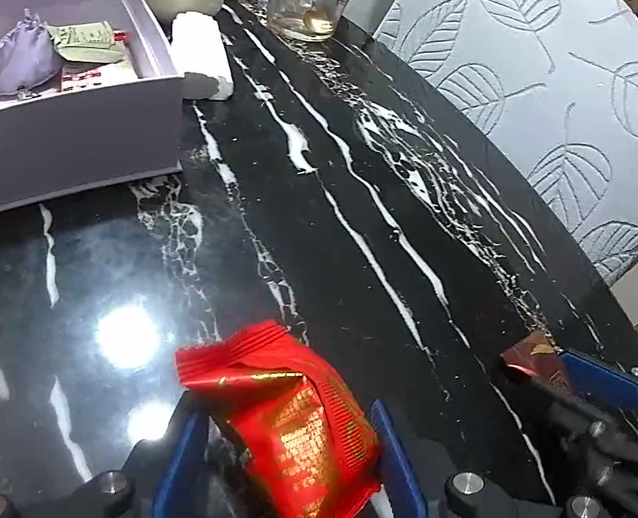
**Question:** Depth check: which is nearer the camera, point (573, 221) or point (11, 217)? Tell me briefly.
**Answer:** Point (11, 217), I think.

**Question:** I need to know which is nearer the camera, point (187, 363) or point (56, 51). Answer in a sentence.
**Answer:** Point (187, 363) is nearer the lens.

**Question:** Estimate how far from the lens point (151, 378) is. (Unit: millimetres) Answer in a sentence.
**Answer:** I'd say 139 mm.

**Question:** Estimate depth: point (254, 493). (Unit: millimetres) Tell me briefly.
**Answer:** Close to 125 mm.

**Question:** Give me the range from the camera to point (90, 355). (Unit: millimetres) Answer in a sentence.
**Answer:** It's 137 mm away.

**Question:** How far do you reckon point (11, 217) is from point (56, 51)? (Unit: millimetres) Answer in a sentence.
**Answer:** It comes to 141 mm.

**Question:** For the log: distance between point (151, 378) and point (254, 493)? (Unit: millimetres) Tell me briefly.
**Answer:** 56 mm or so.

